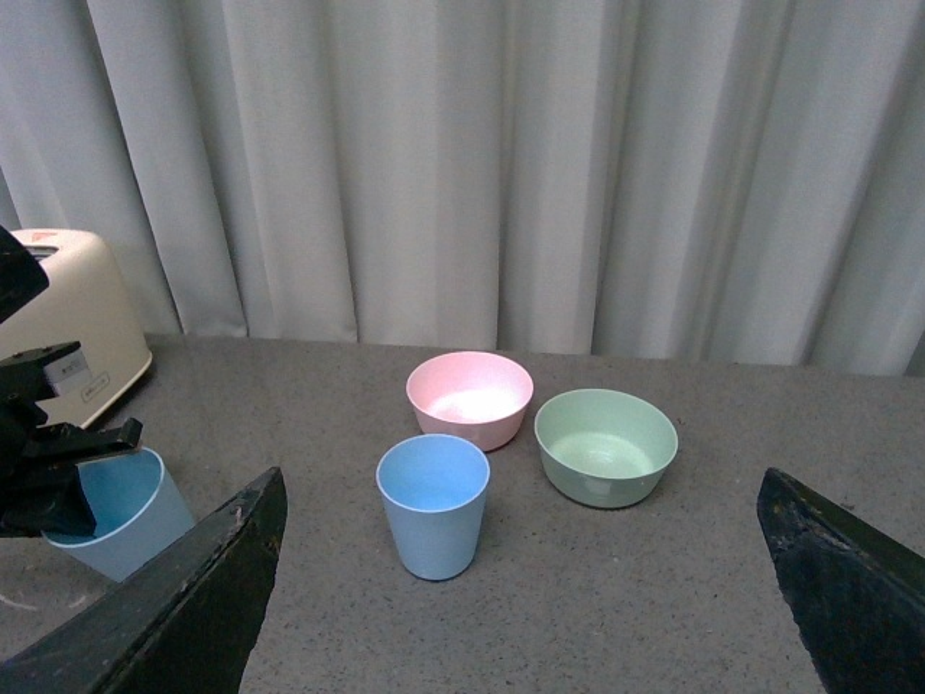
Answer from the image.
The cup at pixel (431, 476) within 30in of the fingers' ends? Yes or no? Yes
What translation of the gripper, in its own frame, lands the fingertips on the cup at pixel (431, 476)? Left by 1.3in / down by 9.0in / forward by 10.0in
